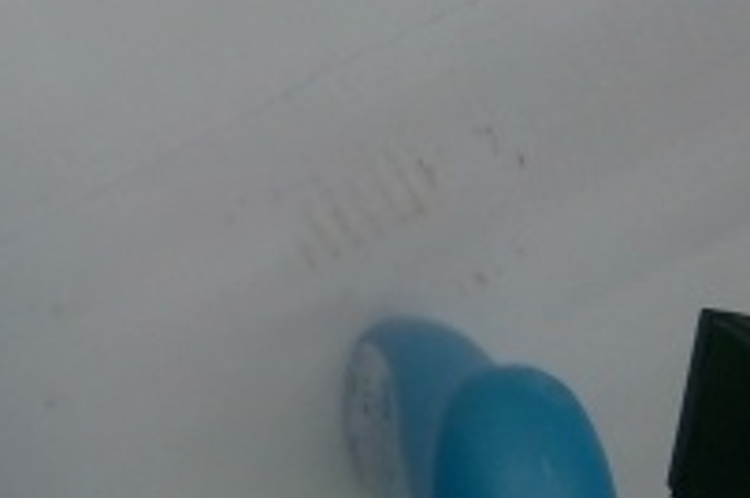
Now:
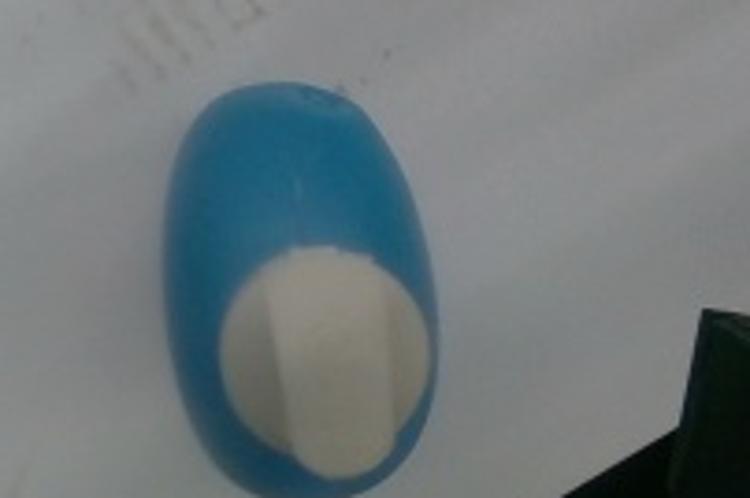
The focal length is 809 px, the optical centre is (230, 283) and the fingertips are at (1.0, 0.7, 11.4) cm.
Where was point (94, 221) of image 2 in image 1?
[269, 371]
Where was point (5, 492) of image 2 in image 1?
out of view
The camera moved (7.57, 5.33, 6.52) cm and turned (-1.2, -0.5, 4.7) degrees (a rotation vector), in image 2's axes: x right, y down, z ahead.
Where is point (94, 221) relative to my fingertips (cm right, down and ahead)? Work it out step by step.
Same point in image 1: (269, 371)
Lens distortion: small
Corrected for the turn = (269, 371) rotated by (1.2, 0.5, -4.7) degrees = (282, 350)
Parallax in x = 282 - 94 = 188 px
Pixels from centre = 282 - 230 = 52 px
Depth = (focal length × move right - pixels from centre × move ahead) / parallax = (809 × 7.57 - 52 × 6.52) / 188 = (6124.13 - 339.04) / 188 = 5785.09 / 188 = 30.8 cm
Right of the camera = (x - centre x) × depth / focal length = (94 - 230) × 30.8 / 809 = -5.2 cm
Down from the camera = (y - centre y) × depth / focal length = (221 - 283) × 30.8 / 809 = -2.4 cm
From the fingertips = (right, down, depth) - fingertips = (-5.2, -2.4, 30.8) - (1.0, 0.7, 11.4) = (-6.2, -3.1, 19.4) cm
If I closed now, would that point be between the fingertips? no
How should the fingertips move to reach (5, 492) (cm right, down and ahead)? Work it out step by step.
Same point in image 1: out of view, so can't triangulate
Depth ≈ 31.1 cm
Right of the camera = (x - centre x) × depth / focal length = (5 - 230) × 31.1 / 809 = -8.6 cm
Down from the camera = (y - centre y) × depth / focal length = (492 - 283) × 31.1 / 809 = 8.0 cm
From the fingertips = (right, down, depth) - fingertips = (-8.6, 8.0, 31.1) - (1.0, 0.7, 11.4) = (-9.6, 7.3, 19.7) cm
If I closed now, would that point be between the fingertips? no
